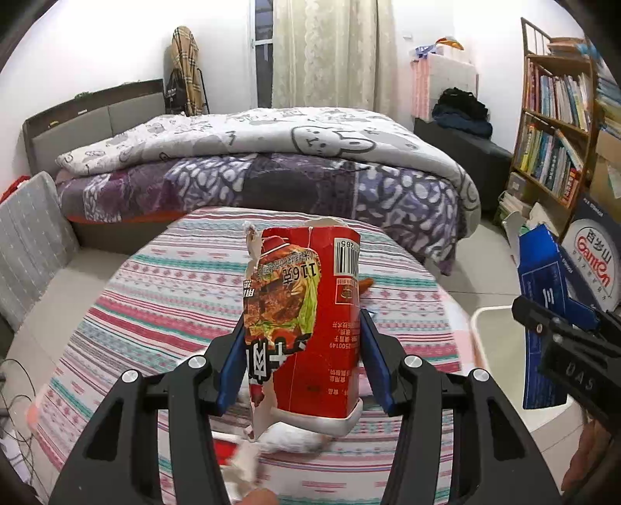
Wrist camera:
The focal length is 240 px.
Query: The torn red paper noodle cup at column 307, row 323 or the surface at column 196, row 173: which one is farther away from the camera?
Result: Farther: the surface at column 196, row 173
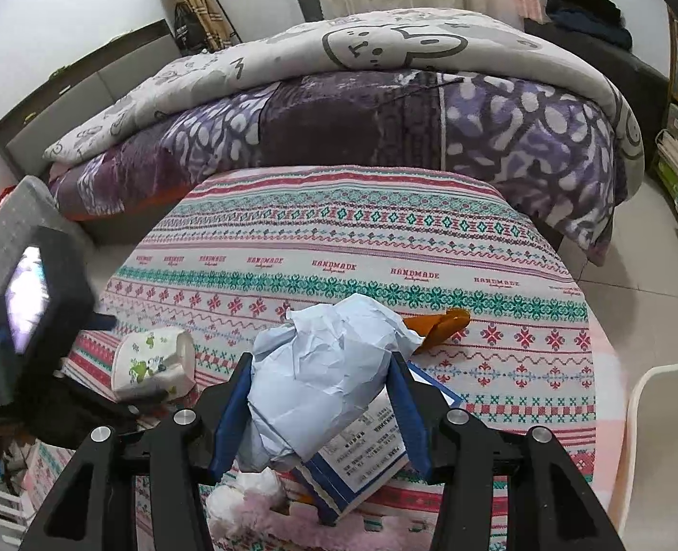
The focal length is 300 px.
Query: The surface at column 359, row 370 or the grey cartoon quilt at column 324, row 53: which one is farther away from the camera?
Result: Farther: the grey cartoon quilt at column 324, row 53
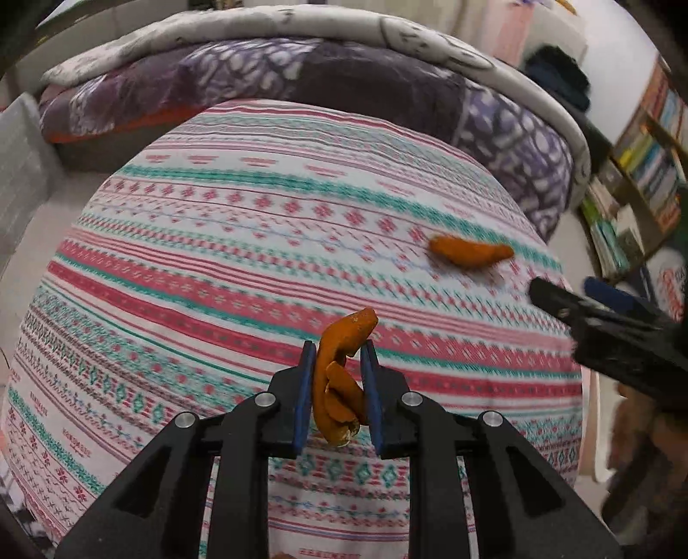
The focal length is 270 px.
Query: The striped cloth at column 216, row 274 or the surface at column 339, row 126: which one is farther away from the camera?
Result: Farther: the surface at column 339, row 126
